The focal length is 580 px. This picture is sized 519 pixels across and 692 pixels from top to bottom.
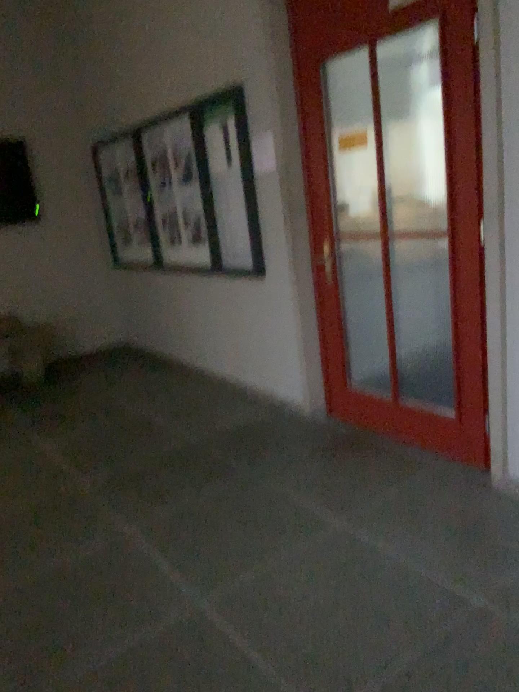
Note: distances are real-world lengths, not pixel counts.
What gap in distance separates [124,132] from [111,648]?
4.02m

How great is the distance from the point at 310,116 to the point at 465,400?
1663 millimetres

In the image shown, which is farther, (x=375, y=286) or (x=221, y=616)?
(x=375, y=286)

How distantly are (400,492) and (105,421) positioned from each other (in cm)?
223

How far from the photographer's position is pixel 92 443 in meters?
3.71

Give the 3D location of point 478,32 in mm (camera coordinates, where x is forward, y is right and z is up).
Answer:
(2186, 829, 1152)

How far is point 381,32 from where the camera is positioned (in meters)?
2.61

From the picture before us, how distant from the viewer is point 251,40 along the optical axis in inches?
127

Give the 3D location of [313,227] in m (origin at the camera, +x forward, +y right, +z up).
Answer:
(3.27, 0.31, 0.63)

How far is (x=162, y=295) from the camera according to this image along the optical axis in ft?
16.3

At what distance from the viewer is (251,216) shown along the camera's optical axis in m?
3.61

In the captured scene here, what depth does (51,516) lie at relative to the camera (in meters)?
2.86

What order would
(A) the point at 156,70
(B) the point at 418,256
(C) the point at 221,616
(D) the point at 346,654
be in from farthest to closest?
(A) the point at 156,70
(B) the point at 418,256
(C) the point at 221,616
(D) the point at 346,654

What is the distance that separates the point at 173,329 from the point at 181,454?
177 cm

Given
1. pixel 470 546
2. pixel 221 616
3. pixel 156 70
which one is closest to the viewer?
pixel 221 616

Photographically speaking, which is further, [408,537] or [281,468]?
[281,468]

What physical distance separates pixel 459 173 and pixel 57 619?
7.69 ft

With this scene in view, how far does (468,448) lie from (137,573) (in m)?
1.57

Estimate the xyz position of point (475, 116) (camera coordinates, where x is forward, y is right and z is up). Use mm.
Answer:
(2305, 864, 882)

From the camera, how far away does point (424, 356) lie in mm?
2836

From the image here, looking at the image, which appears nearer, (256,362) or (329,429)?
(329,429)

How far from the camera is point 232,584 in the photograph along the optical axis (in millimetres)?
2176

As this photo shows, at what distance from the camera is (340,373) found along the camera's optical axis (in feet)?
11.2
